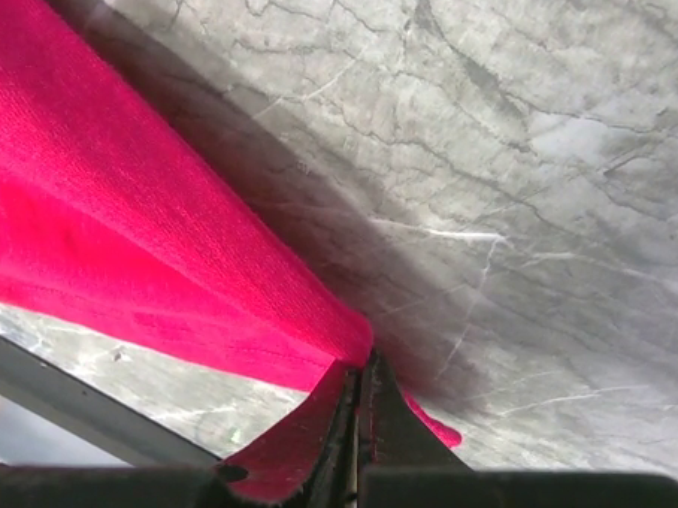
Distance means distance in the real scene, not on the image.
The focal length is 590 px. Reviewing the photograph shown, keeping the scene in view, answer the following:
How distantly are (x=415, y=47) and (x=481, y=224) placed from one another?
0.040 meters

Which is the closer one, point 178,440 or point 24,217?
point 24,217

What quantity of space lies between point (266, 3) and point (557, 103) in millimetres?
54

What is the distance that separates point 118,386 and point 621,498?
31.5 cm

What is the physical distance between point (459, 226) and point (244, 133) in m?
0.052

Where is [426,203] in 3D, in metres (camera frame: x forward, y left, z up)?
(0.125, -0.019, 0.011)

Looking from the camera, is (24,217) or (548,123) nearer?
(548,123)

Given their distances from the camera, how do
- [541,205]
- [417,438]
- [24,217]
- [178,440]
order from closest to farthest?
[417,438] → [541,205] → [24,217] → [178,440]

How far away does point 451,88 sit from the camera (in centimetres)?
10.3

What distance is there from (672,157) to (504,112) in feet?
0.095

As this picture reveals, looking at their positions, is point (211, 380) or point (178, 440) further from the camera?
point (178, 440)

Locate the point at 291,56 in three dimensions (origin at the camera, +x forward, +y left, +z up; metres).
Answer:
(0.113, 0.009, 0.037)

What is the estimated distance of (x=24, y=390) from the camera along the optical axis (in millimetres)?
384

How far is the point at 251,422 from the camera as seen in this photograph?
0.272 meters

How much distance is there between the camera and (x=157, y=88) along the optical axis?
13.5 centimetres

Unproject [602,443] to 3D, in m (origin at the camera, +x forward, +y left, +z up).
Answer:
(0.163, -0.077, -0.055)

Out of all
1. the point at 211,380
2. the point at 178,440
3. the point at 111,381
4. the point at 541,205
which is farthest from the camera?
the point at 178,440

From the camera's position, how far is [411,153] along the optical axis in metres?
0.117

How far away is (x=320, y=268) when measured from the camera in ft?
0.520

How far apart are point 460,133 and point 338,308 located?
0.176 ft

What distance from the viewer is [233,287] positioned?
13.7 centimetres

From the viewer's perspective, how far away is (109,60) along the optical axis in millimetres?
135

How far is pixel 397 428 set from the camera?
91mm
